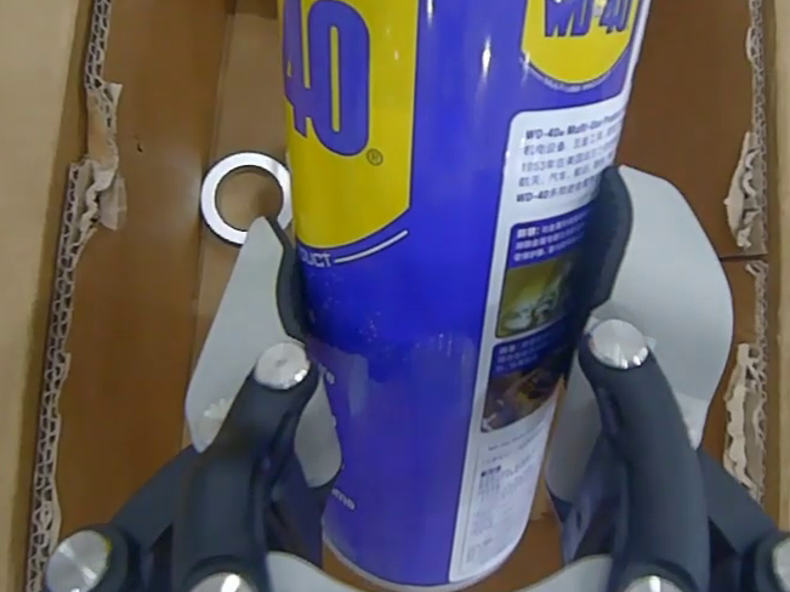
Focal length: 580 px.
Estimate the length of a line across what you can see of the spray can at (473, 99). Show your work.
True span ≈ 5.9 cm
Endpoints: (285, 99), (629, 99)
Span in pixels = 629 − 285 = 344 px
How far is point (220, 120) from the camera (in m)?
0.322
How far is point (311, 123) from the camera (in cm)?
9.7
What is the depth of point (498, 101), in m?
0.086
